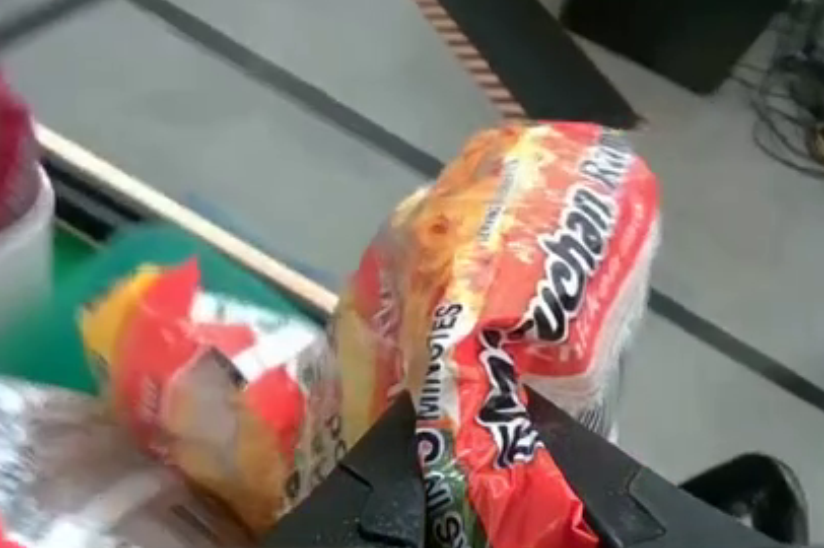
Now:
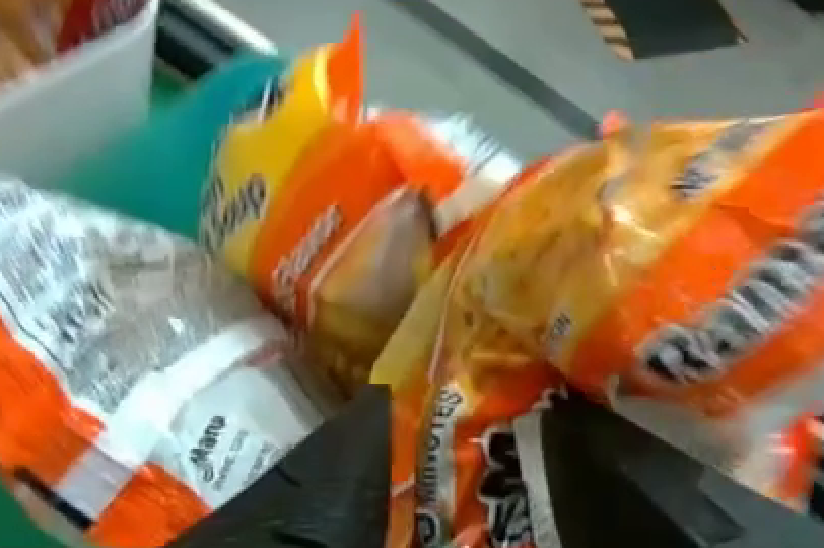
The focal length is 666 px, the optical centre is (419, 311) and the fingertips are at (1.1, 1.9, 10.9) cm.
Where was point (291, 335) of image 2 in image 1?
[177, 479]
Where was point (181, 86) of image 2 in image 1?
[88, 248]
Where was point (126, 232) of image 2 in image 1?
[51, 400]
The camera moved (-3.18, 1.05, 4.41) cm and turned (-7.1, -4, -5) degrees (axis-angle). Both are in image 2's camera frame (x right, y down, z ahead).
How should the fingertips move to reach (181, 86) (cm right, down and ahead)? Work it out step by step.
Match in image 1: (88, 248)
Lens distortion: small
Corrected for the turn = (88, 248) rotated by (7.1, 4, 5) degrees = (148, 140)
Shift in y = 140 - 86 = 54 px
Pixels from centre = 140 - 311 = -171 px
Depth = (focal length · move down - pixels from centre · move ahead) / shift = (666 · 1.05 - (-171) · 4.41) / 54 = (699.3 - (-754.11)) / 54 = 1453.41 / 54 = 26.9 cm
Right of the camera = (x - centre x) · depth / focal length = (181 - 419) · 26.9 / 666 = -9.6 cm
Down from the camera = (y - centre y) · depth / focal length = (86 - 311) · 26.9 / 666 = -9.1 cm
Offset = (right, down, depth) - fingertips = (-9.6, -9.1, 26.9) - (1.1, 1.9, 10.9) = (-10.7, -11.0, 16.0) cm
Is that point where the fingertips would close? no
